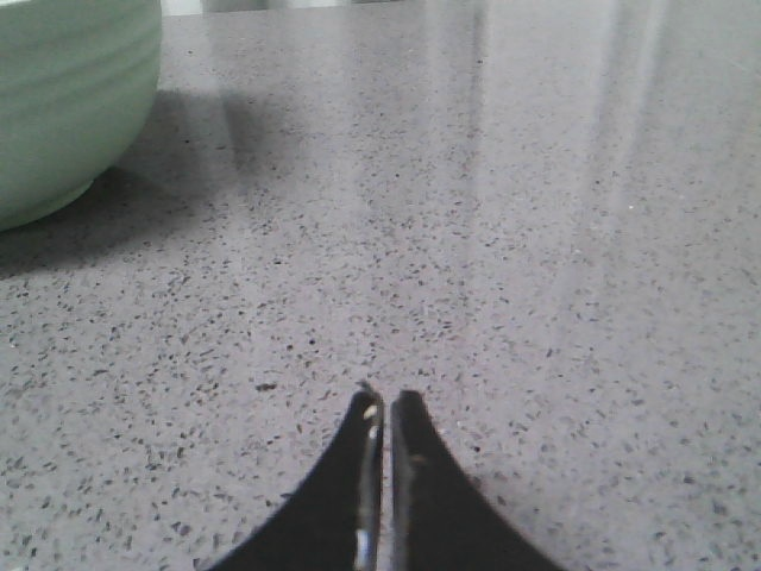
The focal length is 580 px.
[INFO] the bowl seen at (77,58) height off gripper centerline, wrist view: up 6.9 centimetres
[INFO] approach-axis distance from the gripper tips to the bowl: 12.3 centimetres
